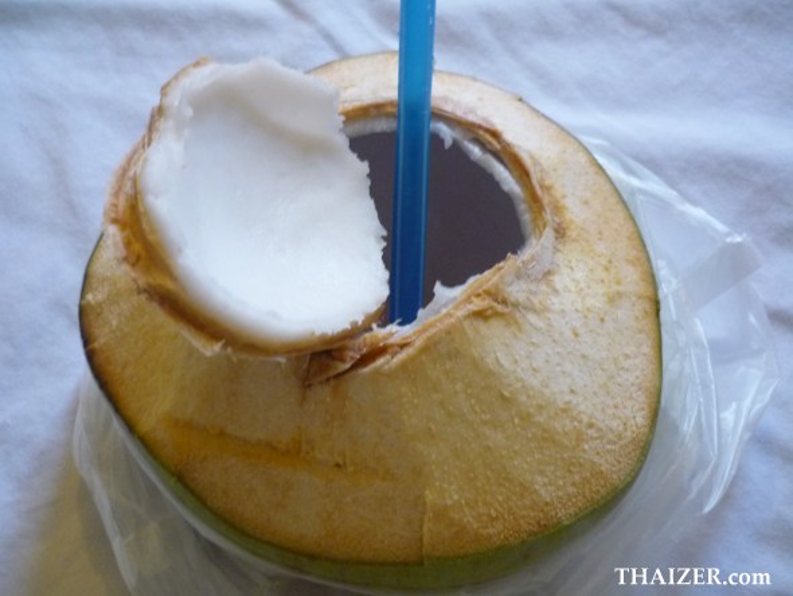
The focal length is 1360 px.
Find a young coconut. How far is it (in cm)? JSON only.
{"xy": [399, 397], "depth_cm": 37.3}
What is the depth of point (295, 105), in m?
0.368
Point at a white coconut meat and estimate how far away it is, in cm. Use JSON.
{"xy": [262, 203], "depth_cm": 35.5}
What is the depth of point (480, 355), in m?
0.378
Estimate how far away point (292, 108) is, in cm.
36.8
